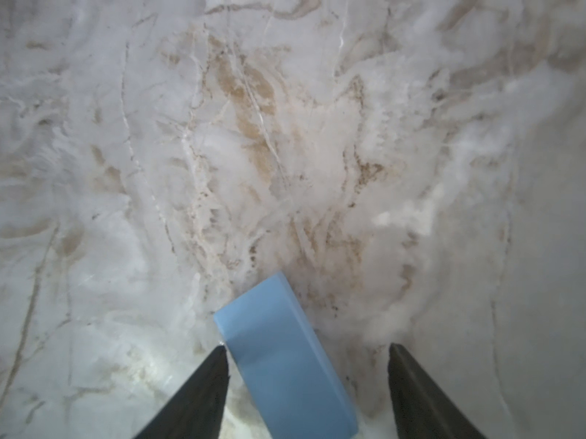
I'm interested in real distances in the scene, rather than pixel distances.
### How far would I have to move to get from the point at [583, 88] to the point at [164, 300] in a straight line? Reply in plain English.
From the point at [583, 88] to the point at [164, 300] it is 20.1 cm.

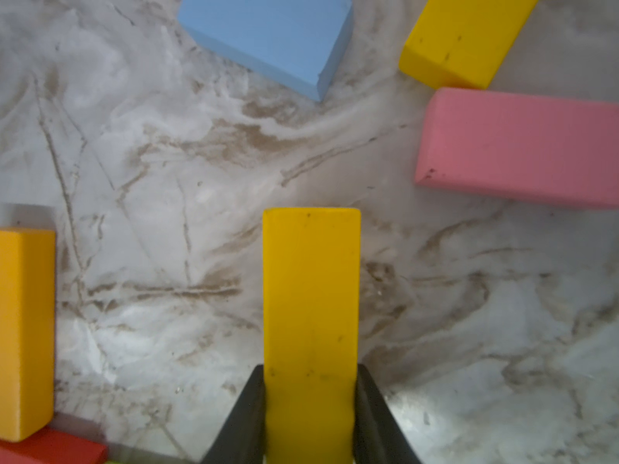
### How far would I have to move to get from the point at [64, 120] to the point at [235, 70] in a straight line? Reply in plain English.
From the point at [64, 120] to the point at [235, 70] it is 8.9 cm.

